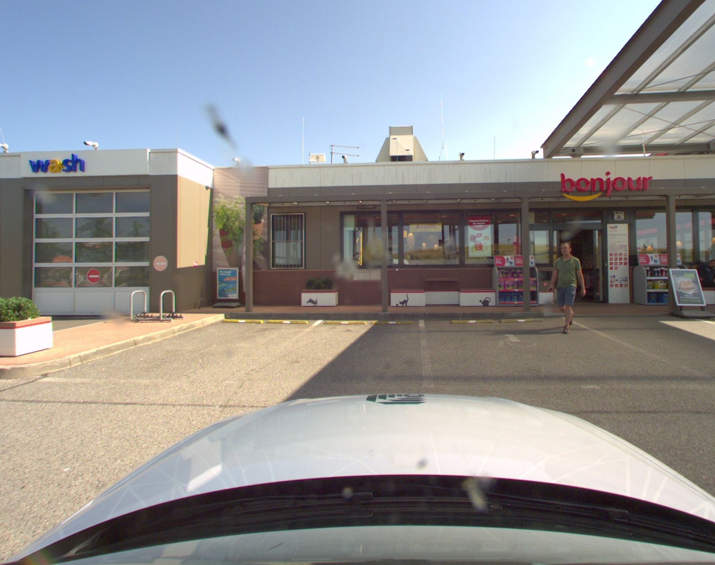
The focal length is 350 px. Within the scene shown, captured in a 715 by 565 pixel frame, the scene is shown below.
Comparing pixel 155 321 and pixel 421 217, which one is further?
pixel 421 217

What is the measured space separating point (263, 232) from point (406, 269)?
4669 mm

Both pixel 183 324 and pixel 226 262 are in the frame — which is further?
pixel 226 262

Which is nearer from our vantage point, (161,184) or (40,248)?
(161,184)

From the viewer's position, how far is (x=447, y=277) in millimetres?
10626

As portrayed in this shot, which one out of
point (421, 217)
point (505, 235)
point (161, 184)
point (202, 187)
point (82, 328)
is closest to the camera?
point (82, 328)

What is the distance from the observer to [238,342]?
6942mm

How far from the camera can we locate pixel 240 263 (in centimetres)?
1162

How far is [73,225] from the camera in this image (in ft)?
35.0

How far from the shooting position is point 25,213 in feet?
34.9

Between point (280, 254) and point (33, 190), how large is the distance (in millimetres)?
6815

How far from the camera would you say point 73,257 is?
10724mm

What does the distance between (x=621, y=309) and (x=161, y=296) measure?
1237cm

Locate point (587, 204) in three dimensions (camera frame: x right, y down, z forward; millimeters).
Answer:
(6955, -2314, 9945)

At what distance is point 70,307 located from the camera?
10769 millimetres

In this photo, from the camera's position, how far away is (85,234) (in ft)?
43.6

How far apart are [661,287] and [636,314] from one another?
74.8 inches

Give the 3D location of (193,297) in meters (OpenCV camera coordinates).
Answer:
(-4.68, 0.40, 10.80)

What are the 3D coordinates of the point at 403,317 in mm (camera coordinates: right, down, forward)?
(1212, 867, 9142)

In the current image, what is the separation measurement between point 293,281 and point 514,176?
7.52 meters

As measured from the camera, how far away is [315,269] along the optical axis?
11.2 m

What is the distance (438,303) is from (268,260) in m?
5.48

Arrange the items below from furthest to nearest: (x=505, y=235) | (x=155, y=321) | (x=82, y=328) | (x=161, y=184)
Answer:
(x=505, y=235), (x=161, y=184), (x=155, y=321), (x=82, y=328)
